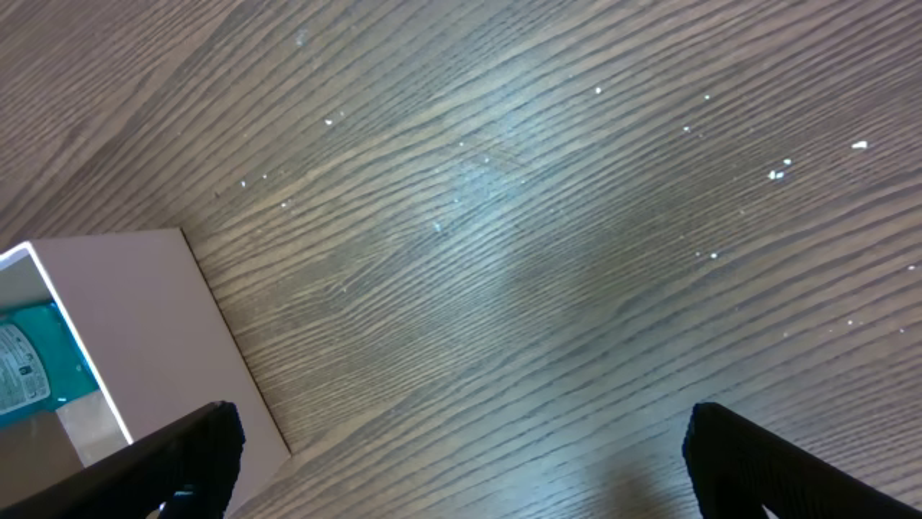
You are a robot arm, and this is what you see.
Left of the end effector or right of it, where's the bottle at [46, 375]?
Should be left.
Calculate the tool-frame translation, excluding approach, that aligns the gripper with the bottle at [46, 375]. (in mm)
The gripper should go 290 mm to the left and 140 mm down.
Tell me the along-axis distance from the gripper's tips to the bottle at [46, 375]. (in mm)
Around 189 mm to go.
